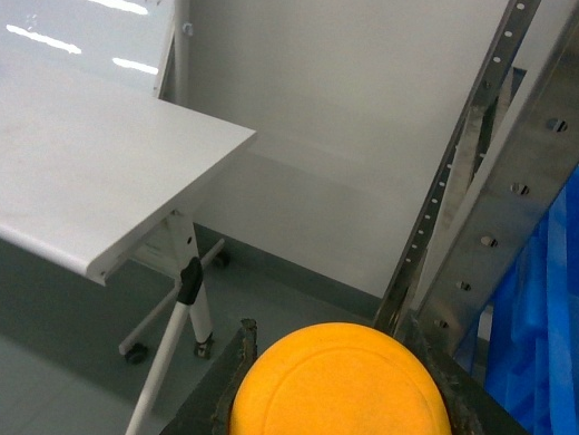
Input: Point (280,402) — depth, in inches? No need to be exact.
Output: 3
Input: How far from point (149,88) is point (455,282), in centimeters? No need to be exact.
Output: 83
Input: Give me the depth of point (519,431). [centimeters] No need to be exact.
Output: 7
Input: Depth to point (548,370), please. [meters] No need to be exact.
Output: 0.30
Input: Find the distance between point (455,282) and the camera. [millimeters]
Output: 386
